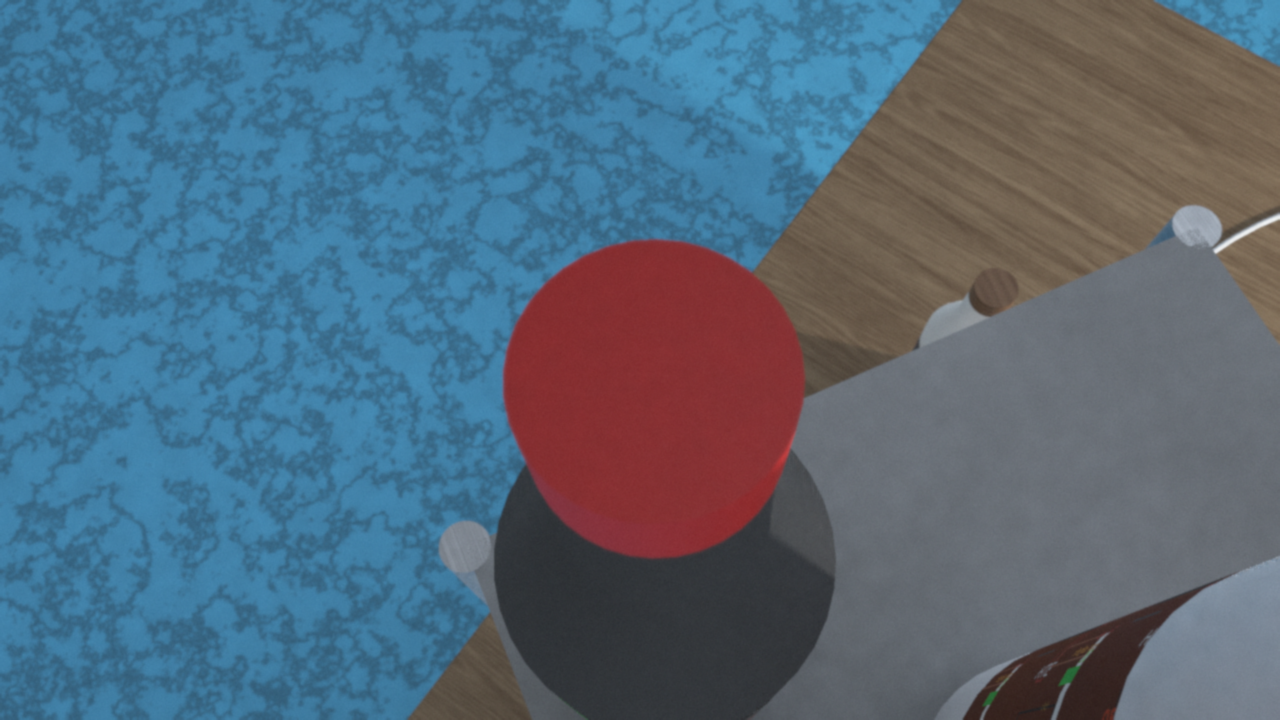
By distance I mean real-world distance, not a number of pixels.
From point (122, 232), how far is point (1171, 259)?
6.802 ft

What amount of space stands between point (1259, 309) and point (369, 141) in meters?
1.594

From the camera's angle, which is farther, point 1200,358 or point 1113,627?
point 1200,358

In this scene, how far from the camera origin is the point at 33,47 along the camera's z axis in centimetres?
225.1

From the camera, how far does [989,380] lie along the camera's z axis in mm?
355

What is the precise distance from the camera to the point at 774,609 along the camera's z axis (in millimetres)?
173

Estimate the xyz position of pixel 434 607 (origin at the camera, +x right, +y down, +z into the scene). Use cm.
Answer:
(-33.1, 39.9, 184.2)

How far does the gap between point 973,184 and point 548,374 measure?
40.38 inches

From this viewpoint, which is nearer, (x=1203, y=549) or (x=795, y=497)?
(x=795, y=497)

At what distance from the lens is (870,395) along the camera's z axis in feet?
1.163

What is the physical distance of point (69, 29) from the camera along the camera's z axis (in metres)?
2.263

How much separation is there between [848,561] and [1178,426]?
0.362 feet

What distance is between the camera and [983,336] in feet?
1.181

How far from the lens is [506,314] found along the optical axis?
2.018m

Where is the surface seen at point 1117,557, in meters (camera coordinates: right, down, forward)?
(0.140, 0.058, 0.335)

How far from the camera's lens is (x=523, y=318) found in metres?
0.116

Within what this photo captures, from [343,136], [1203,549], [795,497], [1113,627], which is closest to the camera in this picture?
[795,497]
